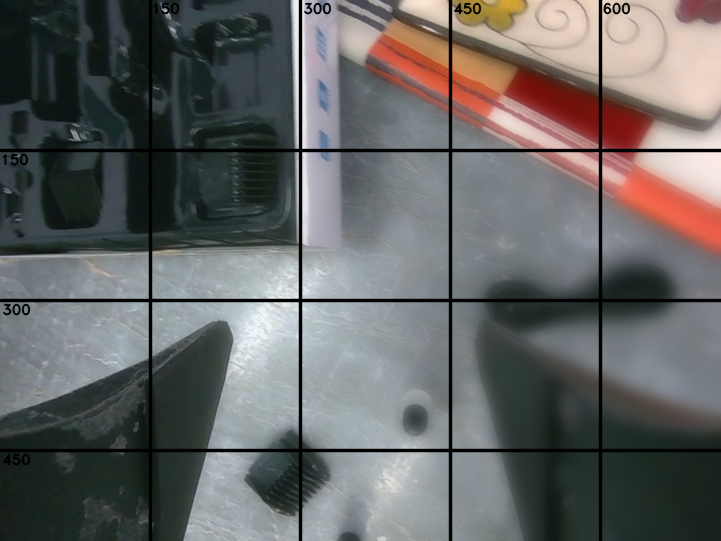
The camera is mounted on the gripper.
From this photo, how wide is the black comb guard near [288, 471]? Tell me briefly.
Approximately 49 mm.
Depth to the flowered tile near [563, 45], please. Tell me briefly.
Close to 273 mm.
